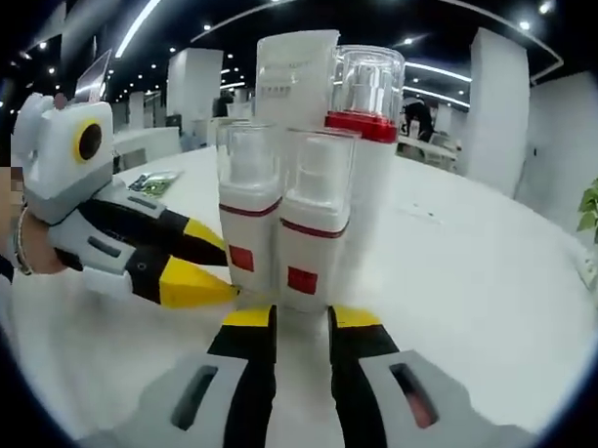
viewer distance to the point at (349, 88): 8.8 cm
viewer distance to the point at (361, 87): 8.4 cm
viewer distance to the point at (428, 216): 31.4 cm
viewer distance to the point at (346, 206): 8.5 cm
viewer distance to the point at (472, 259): 21.6 cm
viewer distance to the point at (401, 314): 15.4 cm
